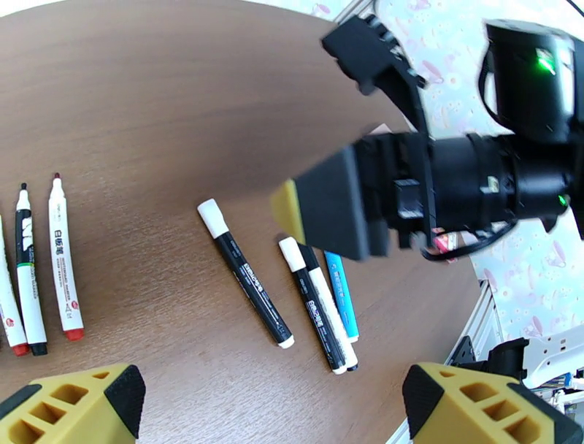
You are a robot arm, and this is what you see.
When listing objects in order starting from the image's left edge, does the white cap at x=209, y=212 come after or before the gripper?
Before.
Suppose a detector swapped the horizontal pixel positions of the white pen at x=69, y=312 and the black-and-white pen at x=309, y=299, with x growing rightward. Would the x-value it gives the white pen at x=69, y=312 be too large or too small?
Too large.
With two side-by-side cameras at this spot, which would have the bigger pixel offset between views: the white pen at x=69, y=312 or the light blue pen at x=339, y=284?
The white pen.
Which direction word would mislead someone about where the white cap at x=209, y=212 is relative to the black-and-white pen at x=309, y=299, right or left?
Right.
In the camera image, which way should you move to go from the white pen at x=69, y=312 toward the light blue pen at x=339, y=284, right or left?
Right.
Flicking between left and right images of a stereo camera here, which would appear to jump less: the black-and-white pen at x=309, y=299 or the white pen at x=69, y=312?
The black-and-white pen.
